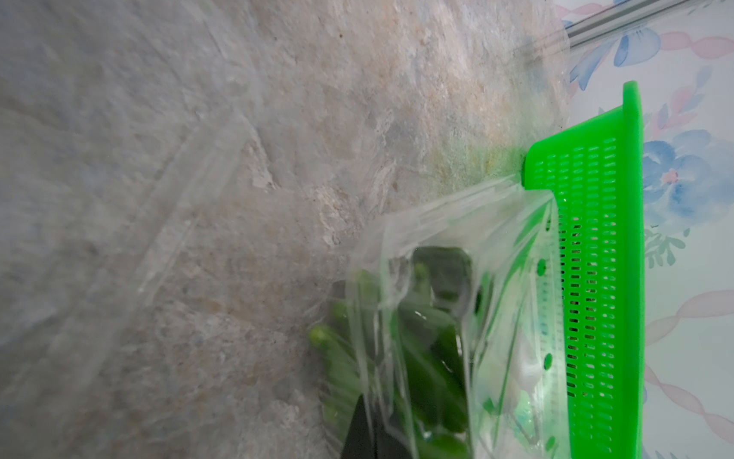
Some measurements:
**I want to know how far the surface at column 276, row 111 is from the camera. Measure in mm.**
116 mm.

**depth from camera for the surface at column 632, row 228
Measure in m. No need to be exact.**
0.22 m.

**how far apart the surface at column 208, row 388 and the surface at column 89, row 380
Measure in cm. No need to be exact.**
3 cm.

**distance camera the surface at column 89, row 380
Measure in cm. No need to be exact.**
8 cm.

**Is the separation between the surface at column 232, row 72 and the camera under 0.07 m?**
No.

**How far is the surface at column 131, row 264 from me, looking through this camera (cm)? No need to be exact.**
8 cm.

